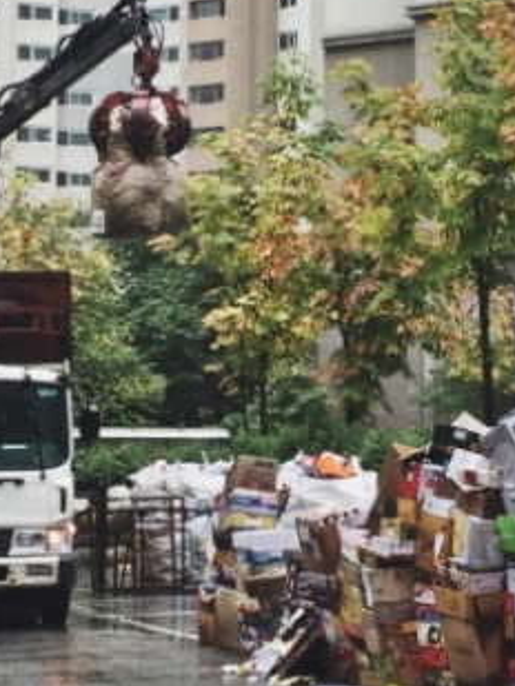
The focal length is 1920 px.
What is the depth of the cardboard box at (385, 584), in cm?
1258.6
